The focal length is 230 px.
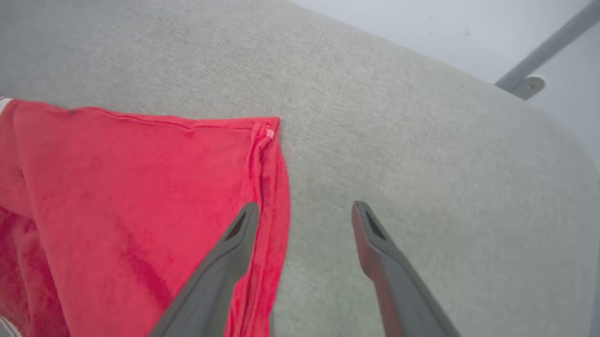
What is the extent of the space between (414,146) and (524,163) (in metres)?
0.143

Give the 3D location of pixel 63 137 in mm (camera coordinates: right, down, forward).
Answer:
(-227, -29, 215)

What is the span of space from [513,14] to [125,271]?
0.548m

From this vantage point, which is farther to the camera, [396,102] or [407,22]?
[407,22]

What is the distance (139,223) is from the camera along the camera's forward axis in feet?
0.654

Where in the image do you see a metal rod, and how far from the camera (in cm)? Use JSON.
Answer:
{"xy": [539, 57], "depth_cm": 34.4}

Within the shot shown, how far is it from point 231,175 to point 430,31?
39.5cm

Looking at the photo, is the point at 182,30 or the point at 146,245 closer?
the point at 146,245

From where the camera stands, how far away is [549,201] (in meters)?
0.253

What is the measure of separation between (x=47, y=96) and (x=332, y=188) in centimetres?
31.8

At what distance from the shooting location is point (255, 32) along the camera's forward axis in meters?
0.274

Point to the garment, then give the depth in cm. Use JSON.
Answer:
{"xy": [117, 187], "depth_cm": 20.6}

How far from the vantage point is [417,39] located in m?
0.393

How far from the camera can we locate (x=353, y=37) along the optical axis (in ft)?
0.930

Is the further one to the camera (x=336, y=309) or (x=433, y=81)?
(x=433, y=81)

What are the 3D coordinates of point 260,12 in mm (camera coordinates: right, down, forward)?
(-47, -193, 284)

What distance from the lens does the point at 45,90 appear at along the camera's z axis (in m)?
0.238

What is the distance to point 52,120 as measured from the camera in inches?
8.66

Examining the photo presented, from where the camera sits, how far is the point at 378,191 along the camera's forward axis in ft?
0.747
